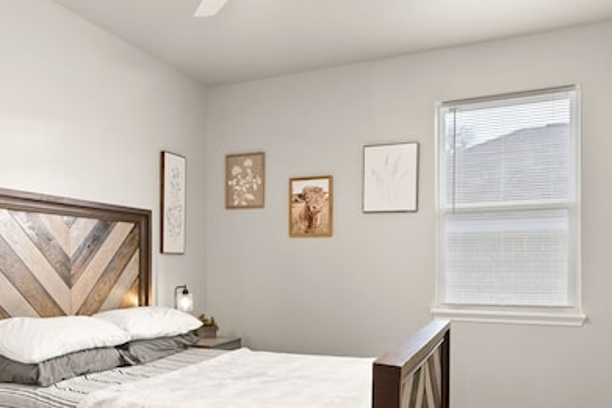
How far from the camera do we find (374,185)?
13.7 feet

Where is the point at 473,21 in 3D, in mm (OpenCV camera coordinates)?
(1032, -1134, 3656)

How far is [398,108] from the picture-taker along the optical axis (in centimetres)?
420

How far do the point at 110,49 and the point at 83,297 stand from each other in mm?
1674

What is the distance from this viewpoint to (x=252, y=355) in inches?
129

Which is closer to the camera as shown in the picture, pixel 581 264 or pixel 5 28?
pixel 5 28

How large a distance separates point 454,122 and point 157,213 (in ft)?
7.47

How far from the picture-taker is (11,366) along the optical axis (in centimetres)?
238

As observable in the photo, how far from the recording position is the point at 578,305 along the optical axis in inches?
145

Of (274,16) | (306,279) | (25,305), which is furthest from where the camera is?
(306,279)

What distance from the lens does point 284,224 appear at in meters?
4.48

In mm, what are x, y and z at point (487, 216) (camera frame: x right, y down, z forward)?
(1247, 99, 3938)

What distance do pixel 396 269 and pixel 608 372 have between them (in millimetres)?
1461

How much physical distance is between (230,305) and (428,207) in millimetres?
1821

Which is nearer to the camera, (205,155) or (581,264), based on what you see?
(581,264)

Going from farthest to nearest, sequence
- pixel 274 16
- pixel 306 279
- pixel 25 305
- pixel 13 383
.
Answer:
pixel 306 279 > pixel 274 16 > pixel 25 305 > pixel 13 383

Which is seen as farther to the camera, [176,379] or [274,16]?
[274,16]

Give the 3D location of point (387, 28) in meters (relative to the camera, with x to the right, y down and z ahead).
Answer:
(0.51, -1.13, 3.73)

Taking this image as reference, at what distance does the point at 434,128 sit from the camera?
4078 mm

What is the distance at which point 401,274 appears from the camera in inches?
160

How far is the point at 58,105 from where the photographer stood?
3.19m

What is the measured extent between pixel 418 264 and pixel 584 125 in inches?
54.1

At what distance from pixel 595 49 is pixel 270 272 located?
2724 millimetres
